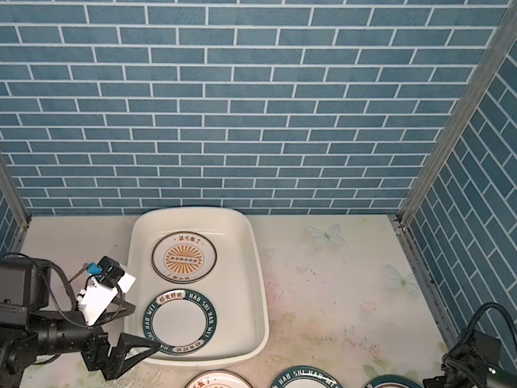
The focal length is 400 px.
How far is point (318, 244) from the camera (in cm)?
118.0
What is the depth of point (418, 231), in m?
1.219
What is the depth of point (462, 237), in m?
1.021
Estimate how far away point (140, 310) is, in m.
1.014
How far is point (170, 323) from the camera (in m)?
0.978
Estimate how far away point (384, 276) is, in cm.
110.4
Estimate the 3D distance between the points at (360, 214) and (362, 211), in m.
0.022
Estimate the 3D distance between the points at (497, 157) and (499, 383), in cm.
58.8
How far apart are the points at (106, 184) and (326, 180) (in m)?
0.644
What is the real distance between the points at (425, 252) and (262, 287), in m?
0.574
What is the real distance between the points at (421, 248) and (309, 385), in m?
0.610
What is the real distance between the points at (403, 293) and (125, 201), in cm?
83.6
